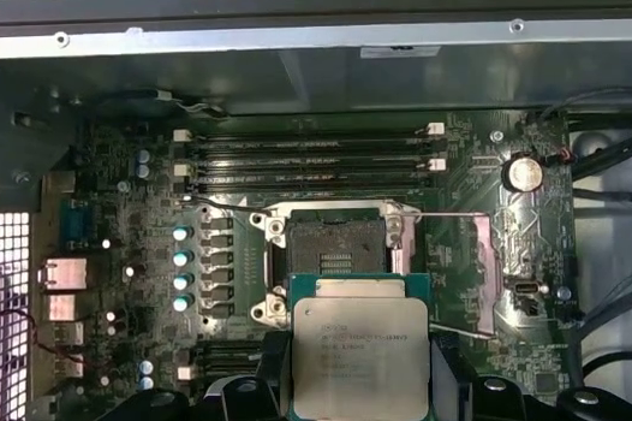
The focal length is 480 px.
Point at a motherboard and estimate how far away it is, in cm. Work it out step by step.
Pixel: (192, 218)
Opposite edges: (47, 261), (574, 255)
Apparent size = sqrt((574 - 47)^2 + (261 - 255)^2) = 527 px
Actual size ≈ 30.0 cm
Depth = focal length * actual size / apparent size = 480 * 30.0 / 527 = 27.3 cm
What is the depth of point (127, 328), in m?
0.28
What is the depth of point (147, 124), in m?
0.29
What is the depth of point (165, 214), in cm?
28.9
